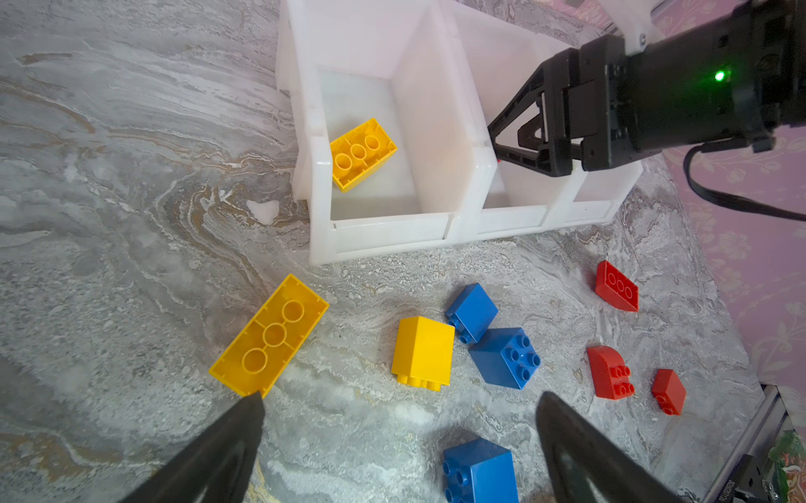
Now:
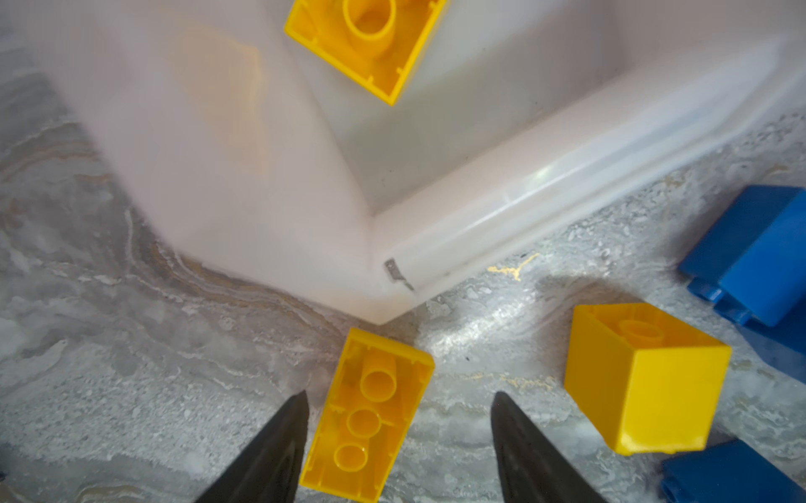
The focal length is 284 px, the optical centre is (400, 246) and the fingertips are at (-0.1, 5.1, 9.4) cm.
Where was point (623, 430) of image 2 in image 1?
[413, 364]
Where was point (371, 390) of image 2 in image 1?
[287, 313]
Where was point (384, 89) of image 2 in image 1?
[342, 183]
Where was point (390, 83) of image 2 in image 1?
[345, 182]
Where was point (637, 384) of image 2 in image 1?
[419, 335]
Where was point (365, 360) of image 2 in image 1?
[290, 293]
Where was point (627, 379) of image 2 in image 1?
[416, 332]
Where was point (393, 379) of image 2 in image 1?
[302, 309]
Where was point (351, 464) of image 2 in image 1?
[252, 368]
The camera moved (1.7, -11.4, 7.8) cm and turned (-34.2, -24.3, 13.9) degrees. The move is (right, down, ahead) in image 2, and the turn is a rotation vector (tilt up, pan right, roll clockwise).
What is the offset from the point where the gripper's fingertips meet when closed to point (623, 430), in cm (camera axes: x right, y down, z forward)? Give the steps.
Same point in image 1: (413, 364)
Lens distortion: small
Corrected for the turn = (413, 364) rotated by (34.2, 24.3, -13.9) degrees = (552, 167)
Shift in y = 167 − 430 = -263 px
Pixels from centre = 167 − 246 = -79 px
Depth = (focal length × move down − pixels from centre × move ahead) ÷ shift = (284 × (-11.4) − (-79) × 7.8) ÷ (-263) = (-3237.6 − (-616.2)) ÷ (-263) = -2621.4 ÷ (-263) = 10.0 cm
Right of the camera ≈ 7.9 cm
Down from the camera ≈ 6.1 cm
From the fingertips = (right, down, depth) − fingertips = (7.9, 6.1, 10.0) − (-0.1, 5.1, 9.4) = (8.0, 1.0, 0.6) cm
Would closing now pinch that exact spot? no
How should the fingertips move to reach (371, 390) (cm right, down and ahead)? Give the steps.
Same point in image 1: (287, 313)
Lens distortion: small
Corrected for the turn = (287, 313) rotated by (34.2, 24.3, -13.9) degrees = (411, 148)
Shift in y = 148 − 390 = -242 px
Pixels from centre = 148 − 246 = -98 px
Depth = (focal length × move down − pixels from centre × move ahead) ÷ shift = (284 × (-11.4) − (-98) × 7.8) ÷ (-242) = (-3237.6 − (-764.4)) ÷ (-242) = -2473.2 ÷ (-242) = 10.2 cm
Right of the camera ≈ -1.0 cm
Down from the camera ≈ 4.8 cm
From the fingertips = (right, down, depth) − fingertips = (-1.0, 4.8, 10.2) − (-0.1, 5.1, 9.4) = (-0.9, -0.3, 0.8) cm
Would closing now pinch that exact spot? maybe
